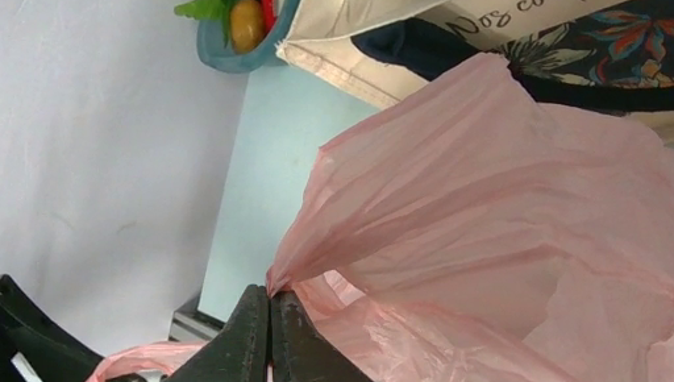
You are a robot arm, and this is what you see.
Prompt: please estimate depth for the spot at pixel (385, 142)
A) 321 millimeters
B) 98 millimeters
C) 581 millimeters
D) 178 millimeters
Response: D

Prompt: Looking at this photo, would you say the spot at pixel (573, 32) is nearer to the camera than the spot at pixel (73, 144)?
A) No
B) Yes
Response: B

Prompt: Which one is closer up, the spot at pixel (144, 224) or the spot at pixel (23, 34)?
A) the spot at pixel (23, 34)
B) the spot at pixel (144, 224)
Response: A

